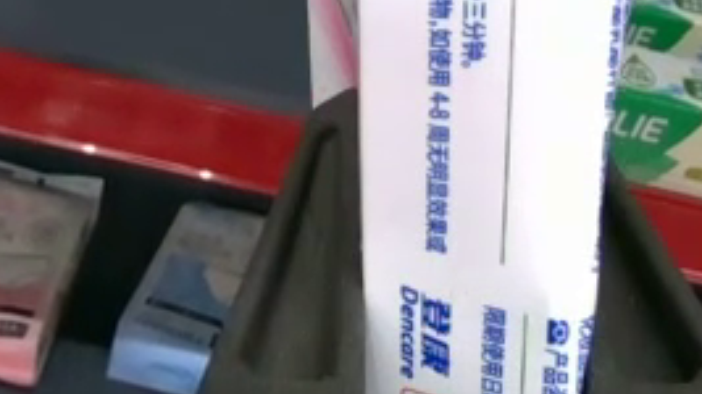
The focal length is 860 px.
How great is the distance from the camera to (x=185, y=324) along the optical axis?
2.446 ft

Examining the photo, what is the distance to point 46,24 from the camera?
0.407m

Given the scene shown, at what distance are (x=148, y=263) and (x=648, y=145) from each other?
553 mm

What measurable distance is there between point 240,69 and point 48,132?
3.73 inches

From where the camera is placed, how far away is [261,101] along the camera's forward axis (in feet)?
1.310

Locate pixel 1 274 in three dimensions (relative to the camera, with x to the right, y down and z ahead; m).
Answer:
(-0.302, 0.066, 0.753)

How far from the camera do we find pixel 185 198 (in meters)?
0.862

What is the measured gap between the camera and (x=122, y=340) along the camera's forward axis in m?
0.732

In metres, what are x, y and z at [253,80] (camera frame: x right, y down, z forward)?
(-0.047, -0.055, 0.406)

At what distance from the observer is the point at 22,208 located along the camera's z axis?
794 mm

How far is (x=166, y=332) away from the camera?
0.737m

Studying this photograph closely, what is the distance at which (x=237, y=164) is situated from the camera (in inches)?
16.09

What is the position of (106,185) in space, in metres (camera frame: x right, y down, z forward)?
(-0.241, -0.012, 0.852)

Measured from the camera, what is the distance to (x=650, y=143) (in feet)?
1.267
